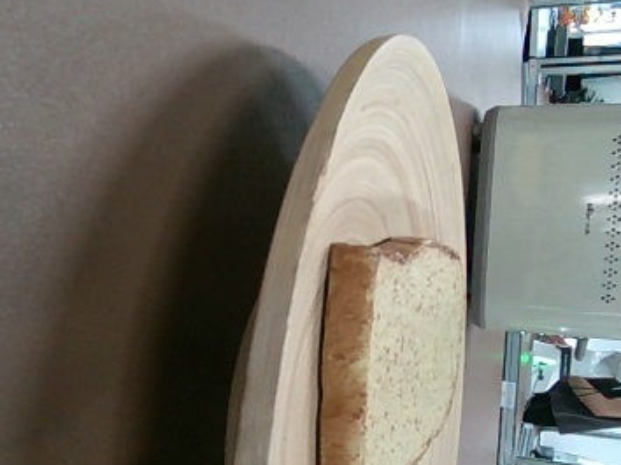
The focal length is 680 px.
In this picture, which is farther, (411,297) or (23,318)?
(411,297)

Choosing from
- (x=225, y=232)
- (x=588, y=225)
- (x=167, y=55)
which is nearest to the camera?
(x=167, y=55)

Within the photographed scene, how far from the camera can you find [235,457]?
134 millimetres

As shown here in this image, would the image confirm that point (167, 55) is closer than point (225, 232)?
Yes

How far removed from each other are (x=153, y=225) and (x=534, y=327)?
63.6 cm

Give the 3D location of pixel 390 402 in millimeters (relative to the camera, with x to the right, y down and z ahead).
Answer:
(33, 71, 278)

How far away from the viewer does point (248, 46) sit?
227 mm

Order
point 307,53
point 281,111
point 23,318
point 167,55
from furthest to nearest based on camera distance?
point 307,53, point 281,111, point 167,55, point 23,318

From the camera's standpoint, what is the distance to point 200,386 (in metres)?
0.201

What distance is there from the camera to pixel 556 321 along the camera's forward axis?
722 millimetres

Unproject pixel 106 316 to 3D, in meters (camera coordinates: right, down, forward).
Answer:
(-0.048, 0.020, 0.158)

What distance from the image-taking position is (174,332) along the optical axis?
7.35 inches

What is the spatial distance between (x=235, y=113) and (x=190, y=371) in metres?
0.083

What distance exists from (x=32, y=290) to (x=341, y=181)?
0.424 feet

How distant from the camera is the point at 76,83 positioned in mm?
148

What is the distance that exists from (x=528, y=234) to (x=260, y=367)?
63.6 centimetres

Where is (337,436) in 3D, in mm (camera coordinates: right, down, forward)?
(10, 76, 249)

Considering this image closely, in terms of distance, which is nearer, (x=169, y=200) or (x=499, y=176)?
(x=169, y=200)

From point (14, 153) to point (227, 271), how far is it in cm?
9.5

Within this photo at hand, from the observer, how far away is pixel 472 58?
724 mm

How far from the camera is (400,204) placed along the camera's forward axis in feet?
1.057

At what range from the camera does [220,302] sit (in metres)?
0.211
